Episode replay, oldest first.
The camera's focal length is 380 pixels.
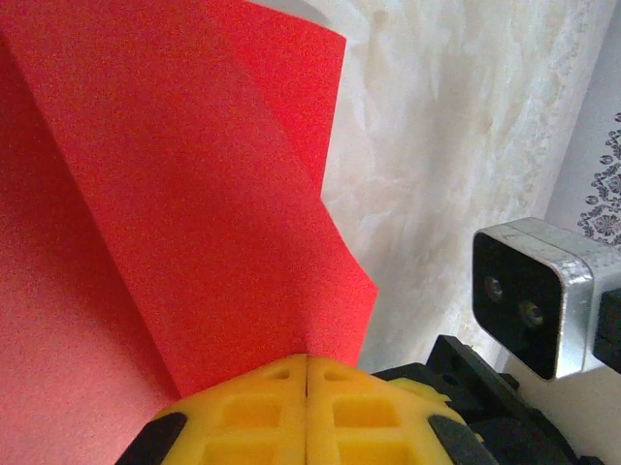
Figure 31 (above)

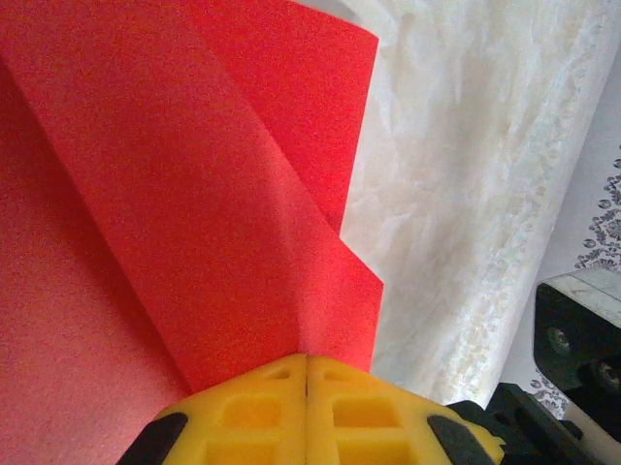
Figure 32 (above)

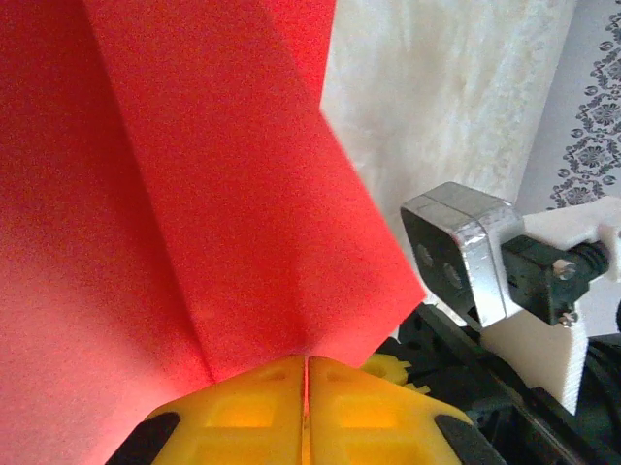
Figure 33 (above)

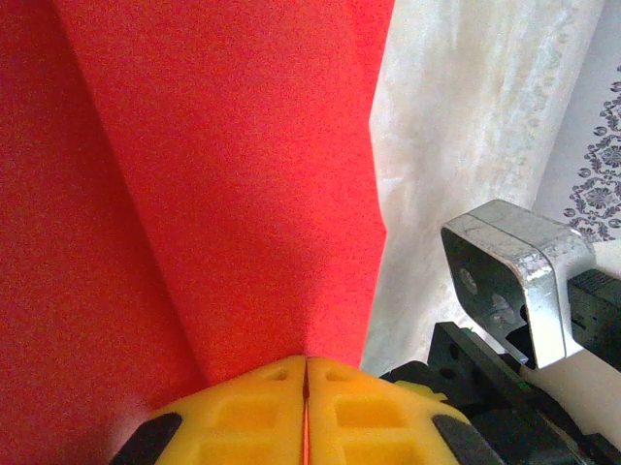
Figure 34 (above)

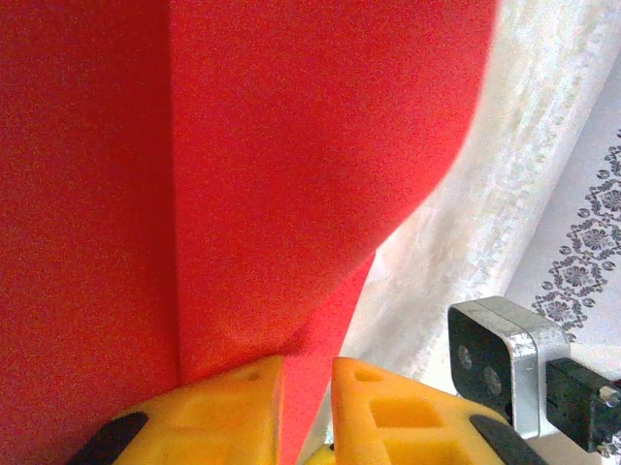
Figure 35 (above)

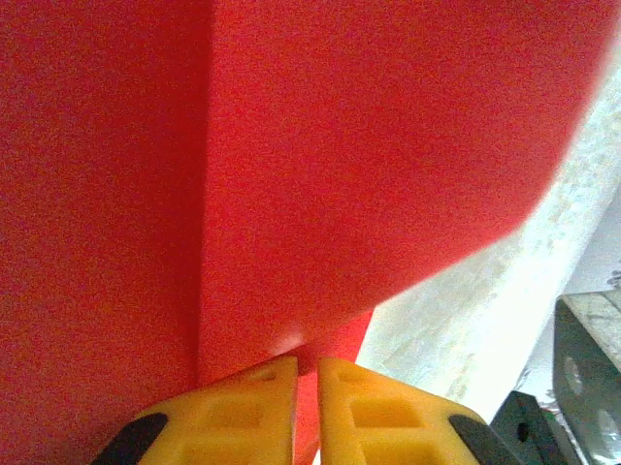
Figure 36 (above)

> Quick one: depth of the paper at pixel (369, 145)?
Its depth is about 8.0 centimetres.
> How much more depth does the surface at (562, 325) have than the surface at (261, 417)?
By about 4.1 centimetres.
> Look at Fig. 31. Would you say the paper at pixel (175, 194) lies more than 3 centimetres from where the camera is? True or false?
true
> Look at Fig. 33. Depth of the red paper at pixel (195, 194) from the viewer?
Close to 7.2 centimetres.
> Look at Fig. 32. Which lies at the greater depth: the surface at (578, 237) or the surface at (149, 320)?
The surface at (578, 237) is the more distant one.
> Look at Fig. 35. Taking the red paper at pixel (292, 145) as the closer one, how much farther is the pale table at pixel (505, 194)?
My estimate is 18.2 centimetres.
